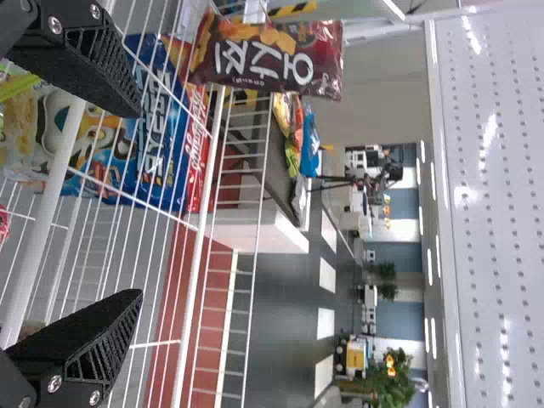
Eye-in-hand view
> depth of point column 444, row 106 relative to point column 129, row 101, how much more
32.7 cm
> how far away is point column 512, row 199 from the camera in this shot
41.0 cm
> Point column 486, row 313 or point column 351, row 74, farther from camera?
Point column 351, row 74
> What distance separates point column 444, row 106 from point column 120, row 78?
46.0 cm
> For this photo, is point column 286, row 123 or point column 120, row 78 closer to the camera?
Point column 120, row 78
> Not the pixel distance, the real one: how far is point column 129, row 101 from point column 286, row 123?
136.6 cm
